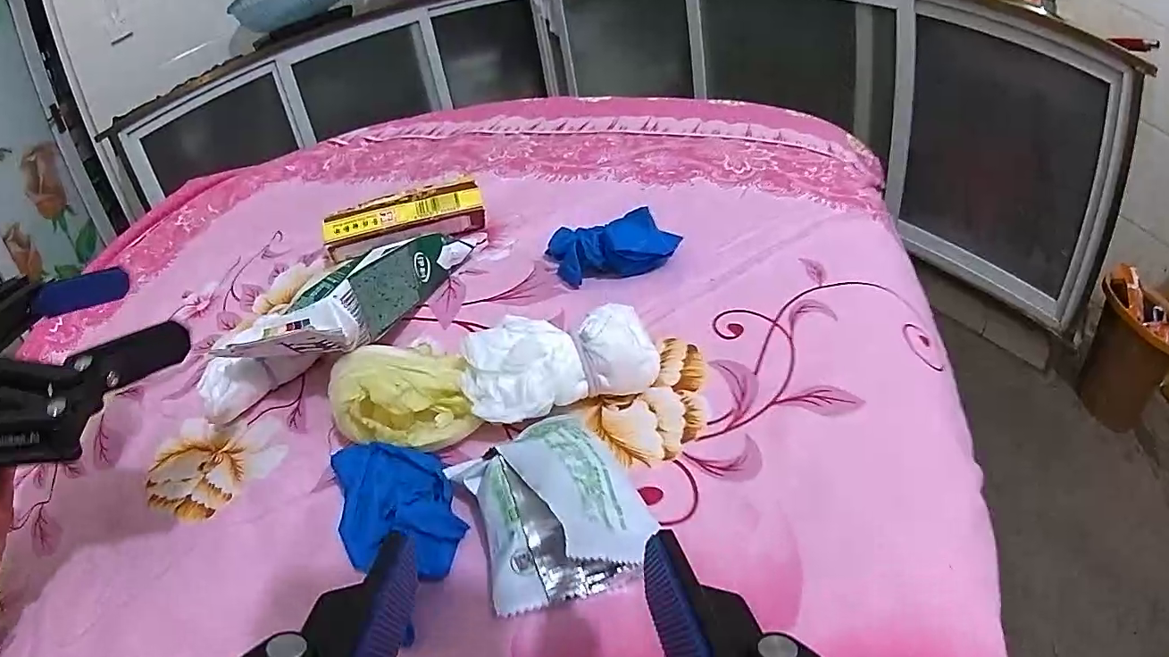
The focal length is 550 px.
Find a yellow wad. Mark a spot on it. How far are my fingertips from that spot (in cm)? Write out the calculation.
Where the fingertips would meet: pixel (534, 553), depth ≈ 12.9 cm
Yellow wad: pixel (399, 397), depth ≈ 23.1 cm
Ahead = object depth − fingertip depth = 23.1 − 12.9 = 10.2 cm
Right of the fingertips ≈ -5.7 cm
Down from the fingertips ≈ -3.8 cm
Distance = √(ahead² + right² + down²) = √(10.2² + (-5.7)² + (-3.8)²) = 12.3 cm
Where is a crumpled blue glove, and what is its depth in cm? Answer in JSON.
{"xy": [392, 495], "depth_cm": 20.7}
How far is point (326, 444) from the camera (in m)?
0.262
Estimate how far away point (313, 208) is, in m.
0.510
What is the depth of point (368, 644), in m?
0.083
